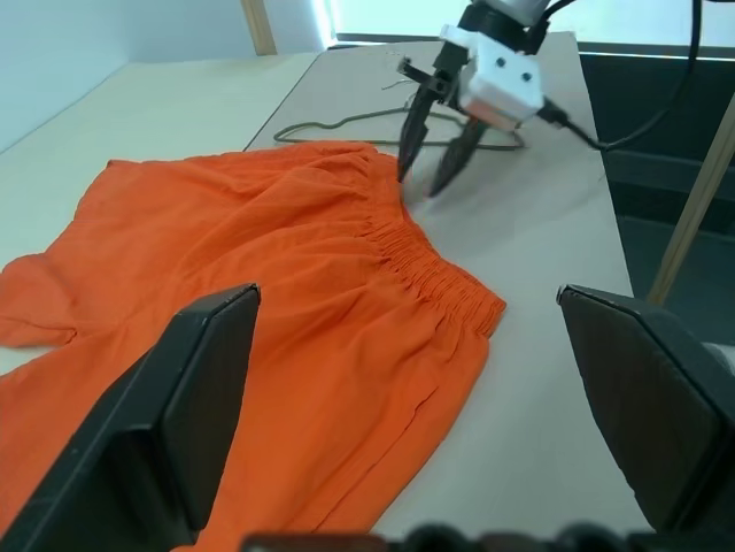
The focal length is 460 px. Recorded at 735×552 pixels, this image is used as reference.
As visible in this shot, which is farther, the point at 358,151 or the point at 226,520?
the point at 358,151

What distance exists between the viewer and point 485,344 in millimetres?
270

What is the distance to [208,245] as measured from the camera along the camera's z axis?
0.374 meters

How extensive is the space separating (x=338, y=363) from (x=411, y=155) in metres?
0.200

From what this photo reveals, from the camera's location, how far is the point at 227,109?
0.609m

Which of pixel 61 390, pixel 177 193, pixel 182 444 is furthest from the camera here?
pixel 177 193

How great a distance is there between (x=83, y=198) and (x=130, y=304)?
0.689 feet

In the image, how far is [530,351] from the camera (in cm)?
27.4

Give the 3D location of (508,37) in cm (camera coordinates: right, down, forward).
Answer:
(10.3, -17.3, 32.1)

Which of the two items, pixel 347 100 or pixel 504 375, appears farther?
pixel 347 100

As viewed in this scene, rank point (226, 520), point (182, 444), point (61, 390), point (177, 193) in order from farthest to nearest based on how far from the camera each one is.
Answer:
point (177, 193), point (61, 390), point (226, 520), point (182, 444)

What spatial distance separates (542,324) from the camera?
28.7cm

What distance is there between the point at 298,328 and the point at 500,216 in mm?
188

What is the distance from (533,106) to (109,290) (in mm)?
344

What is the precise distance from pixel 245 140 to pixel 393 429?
41.4cm

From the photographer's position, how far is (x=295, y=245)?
14.19 inches

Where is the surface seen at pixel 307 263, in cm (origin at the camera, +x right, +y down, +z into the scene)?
(-4.3, -1.1, 33.8)

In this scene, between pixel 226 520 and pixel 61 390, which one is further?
pixel 61 390

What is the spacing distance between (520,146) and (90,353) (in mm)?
406

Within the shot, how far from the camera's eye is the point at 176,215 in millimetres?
426

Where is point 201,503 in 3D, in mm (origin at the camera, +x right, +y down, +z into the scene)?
(-26, 35, 71)

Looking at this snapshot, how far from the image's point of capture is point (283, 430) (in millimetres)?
249

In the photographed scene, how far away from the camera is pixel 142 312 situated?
13.23 inches
